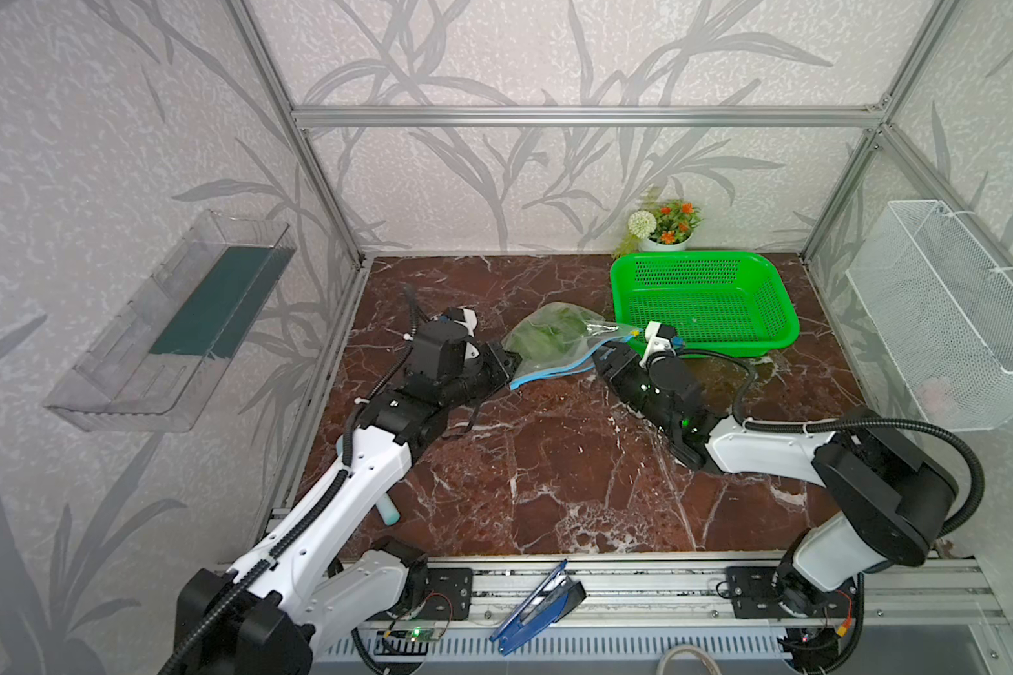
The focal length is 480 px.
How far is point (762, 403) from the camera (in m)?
0.970
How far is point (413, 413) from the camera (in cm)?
55.3
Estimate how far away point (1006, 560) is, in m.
0.730
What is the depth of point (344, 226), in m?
1.163
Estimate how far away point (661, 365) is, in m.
0.680
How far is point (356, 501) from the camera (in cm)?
47.5
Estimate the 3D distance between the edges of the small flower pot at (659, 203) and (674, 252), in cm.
11.8
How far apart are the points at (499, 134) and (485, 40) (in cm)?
18.9
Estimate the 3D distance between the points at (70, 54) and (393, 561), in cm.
72.9
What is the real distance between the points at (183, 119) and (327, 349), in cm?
55.2
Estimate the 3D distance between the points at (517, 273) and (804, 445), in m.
0.804
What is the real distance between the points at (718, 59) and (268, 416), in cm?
109.9
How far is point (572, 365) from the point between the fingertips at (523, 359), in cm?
8.3
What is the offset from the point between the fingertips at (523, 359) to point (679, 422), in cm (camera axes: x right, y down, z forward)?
22.9, 7.4, -11.7
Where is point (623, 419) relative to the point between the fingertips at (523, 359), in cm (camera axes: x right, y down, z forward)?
18.5, 14.0, 15.8
